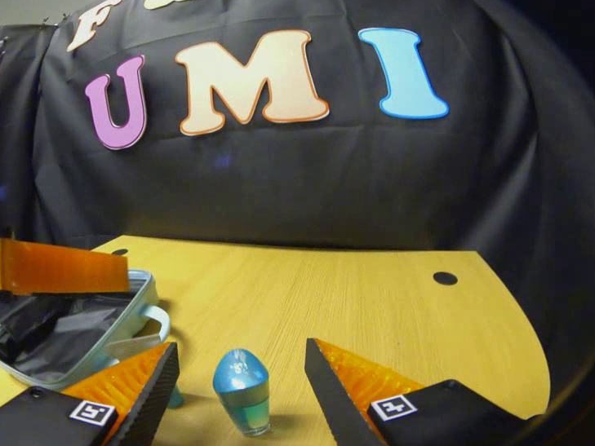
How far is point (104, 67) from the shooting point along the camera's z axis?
0.53 metres

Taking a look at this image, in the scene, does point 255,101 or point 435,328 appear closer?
point 435,328

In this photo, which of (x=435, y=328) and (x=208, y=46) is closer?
(x=435, y=328)

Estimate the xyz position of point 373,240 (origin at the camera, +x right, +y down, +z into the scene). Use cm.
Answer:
(19.3, 4.7, 63.8)

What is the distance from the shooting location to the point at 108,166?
64.7 centimetres

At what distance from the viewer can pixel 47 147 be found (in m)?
0.60

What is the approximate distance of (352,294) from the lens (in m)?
0.45

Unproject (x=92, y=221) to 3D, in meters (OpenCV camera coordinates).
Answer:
(-0.743, -0.015, 0.739)

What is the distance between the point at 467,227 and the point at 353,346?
1.649 ft

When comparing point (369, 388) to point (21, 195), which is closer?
point (369, 388)

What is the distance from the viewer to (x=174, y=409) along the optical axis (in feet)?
0.66

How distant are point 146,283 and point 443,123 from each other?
746 millimetres

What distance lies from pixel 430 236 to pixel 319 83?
50.0 cm

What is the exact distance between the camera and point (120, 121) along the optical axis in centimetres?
58.6

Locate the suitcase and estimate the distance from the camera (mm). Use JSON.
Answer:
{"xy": [78, 335], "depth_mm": 279}

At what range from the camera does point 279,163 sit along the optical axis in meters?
0.60

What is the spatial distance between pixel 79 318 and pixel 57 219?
2.365ft

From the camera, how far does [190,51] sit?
0.53 m
